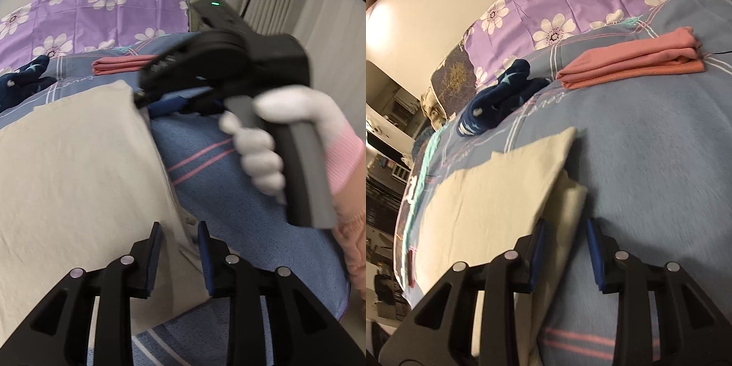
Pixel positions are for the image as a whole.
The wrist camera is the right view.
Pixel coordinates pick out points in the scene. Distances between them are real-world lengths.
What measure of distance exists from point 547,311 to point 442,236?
0.798ft

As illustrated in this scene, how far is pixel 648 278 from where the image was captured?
0.061 meters

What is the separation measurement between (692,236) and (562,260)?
3.29 inches

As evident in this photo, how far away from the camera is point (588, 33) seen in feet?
1.310

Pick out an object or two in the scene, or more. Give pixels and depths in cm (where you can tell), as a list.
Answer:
- folded pink garment (632, 67): 14.9 cm
- purple flowered pillow (542, 20)

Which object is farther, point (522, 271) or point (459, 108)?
point (459, 108)

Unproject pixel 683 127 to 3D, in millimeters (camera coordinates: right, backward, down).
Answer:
(98, -93, -41)

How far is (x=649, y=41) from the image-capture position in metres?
0.133

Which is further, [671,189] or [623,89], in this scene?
[623,89]

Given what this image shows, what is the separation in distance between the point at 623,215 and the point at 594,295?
2.27 inches

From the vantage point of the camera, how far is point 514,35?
0.671 m

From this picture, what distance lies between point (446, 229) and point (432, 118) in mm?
1428

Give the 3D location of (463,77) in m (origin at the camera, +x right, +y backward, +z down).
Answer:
(-0.628, -0.956, -0.739)

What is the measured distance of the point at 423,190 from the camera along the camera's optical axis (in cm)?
69.6

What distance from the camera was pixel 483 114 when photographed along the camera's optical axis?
1.053 ft

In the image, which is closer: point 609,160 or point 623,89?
point 609,160

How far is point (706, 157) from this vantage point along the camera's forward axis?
7.5 centimetres

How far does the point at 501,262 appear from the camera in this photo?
75mm
